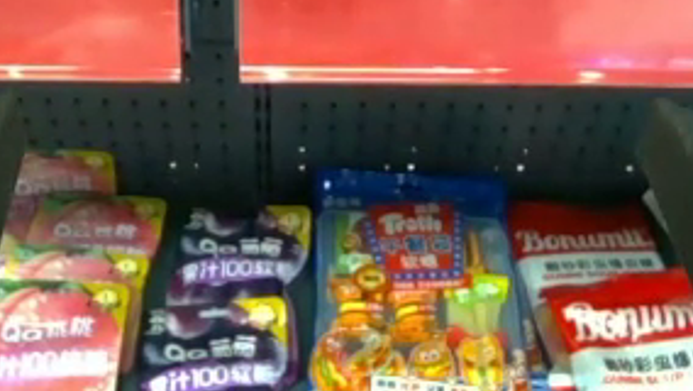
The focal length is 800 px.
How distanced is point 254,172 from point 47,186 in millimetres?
186

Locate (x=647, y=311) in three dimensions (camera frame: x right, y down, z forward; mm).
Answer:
(220, 84, 610)

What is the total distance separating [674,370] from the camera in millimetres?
589

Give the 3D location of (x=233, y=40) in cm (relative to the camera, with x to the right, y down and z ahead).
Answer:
(-3.6, -4.9, 25.0)

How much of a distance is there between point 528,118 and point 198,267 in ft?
1.020

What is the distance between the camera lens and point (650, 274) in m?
0.642

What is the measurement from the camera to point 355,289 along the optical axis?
612 millimetres

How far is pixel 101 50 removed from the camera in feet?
0.791

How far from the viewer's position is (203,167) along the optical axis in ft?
2.334

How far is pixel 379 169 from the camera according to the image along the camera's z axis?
72.1 centimetres

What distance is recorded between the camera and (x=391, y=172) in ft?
2.327

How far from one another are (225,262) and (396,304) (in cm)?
14.2

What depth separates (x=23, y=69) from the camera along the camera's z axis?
9.54 inches

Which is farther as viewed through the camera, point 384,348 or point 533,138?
point 533,138

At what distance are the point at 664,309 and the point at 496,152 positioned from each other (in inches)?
7.64

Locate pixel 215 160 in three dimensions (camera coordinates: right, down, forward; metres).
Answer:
(-0.118, -0.032, 0.709)

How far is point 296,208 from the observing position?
2.241ft

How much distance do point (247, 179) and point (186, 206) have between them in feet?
0.196
